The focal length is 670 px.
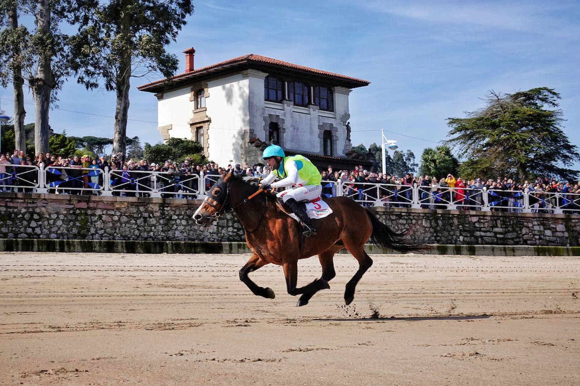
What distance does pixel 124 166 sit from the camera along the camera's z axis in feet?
65.7

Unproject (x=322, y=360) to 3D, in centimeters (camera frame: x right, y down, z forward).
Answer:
(27, 143, 571)

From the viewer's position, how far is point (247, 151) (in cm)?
3931

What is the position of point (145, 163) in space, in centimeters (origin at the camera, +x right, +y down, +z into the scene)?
(-441, -89, 2045)

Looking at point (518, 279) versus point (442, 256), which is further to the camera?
point (442, 256)

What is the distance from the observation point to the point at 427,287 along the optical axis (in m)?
13.2

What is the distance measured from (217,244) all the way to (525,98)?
33.8 meters

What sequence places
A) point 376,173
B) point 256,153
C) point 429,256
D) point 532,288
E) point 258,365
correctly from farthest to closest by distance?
1. point 256,153
2. point 376,173
3. point 429,256
4. point 532,288
5. point 258,365

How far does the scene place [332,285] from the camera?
42.1 feet

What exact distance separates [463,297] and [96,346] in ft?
24.2

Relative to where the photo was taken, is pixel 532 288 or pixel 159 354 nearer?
pixel 159 354

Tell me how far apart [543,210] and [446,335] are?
22172 mm

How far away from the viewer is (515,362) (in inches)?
228

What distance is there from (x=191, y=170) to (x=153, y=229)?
7.62 ft

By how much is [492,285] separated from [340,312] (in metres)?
5.74

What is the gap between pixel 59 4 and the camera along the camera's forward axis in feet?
93.9

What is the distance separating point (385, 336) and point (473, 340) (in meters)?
0.91

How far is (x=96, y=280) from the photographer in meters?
12.0

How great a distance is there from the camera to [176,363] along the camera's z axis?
17.7ft

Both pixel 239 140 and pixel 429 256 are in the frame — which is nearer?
pixel 429 256

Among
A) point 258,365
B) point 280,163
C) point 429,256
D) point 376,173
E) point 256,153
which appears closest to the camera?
point 258,365

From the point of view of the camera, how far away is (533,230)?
27016mm

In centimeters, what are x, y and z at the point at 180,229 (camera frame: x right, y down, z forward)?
(-337, 112, 2069)
